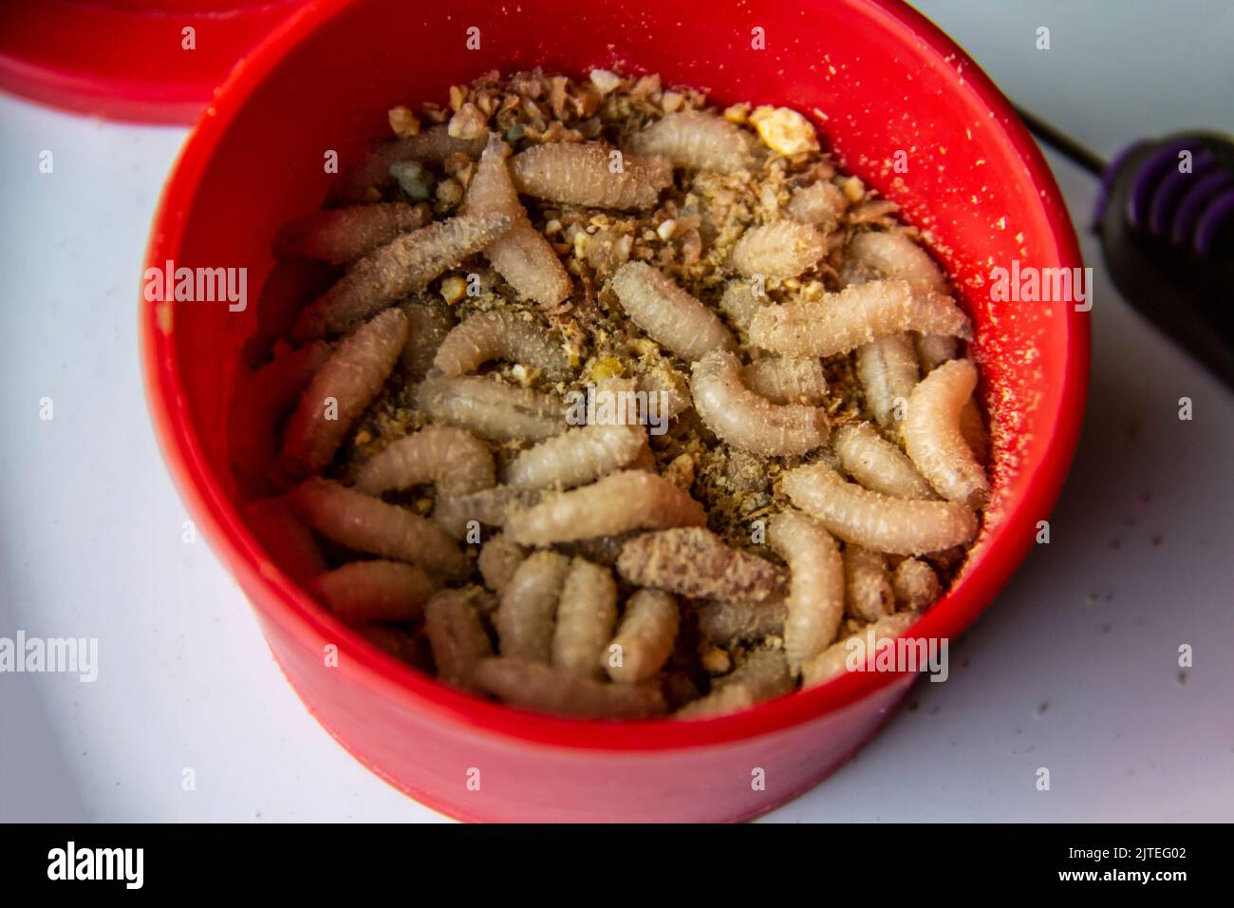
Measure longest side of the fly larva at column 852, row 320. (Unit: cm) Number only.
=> 1.3
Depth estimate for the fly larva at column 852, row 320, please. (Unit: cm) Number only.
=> 10.7
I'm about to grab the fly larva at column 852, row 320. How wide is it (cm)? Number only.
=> 0.3
